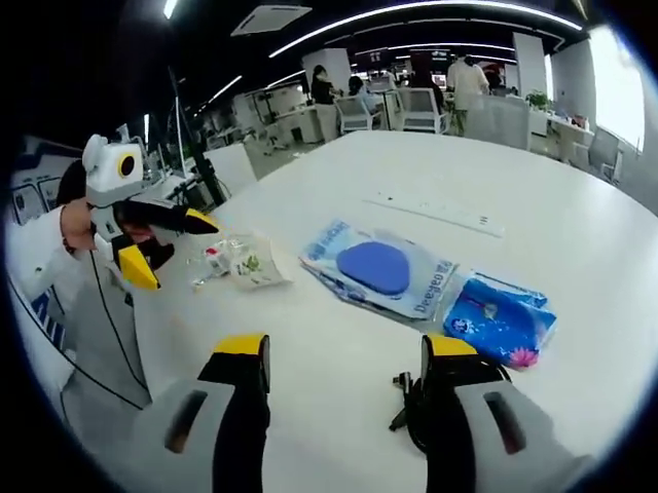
Prompt: What's the range from the camera to the spot at (x=506, y=258)?
A. 0.137m B. 0.484m C. 0.258m
Response: C

Prompt: What's the range from the camera to the spot at (x=466, y=352)?
A. 0.038m B. 0.146m C. 0.019m D. 0.074m
Response: D

Prompt: What's the range from the camera to the spot at (x=222, y=96)?
A. 3.983m B. 8.434m
Response: A

Prompt: What's the range from the camera to the spot at (x=440, y=327)?
A. 0.383m B. 0.121m C. 0.215m
Response: C

Prompt: What's the range from the camera to the spot at (x=278, y=251)?
A. 1.250m B. 0.387m C. 0.695m
Response: B

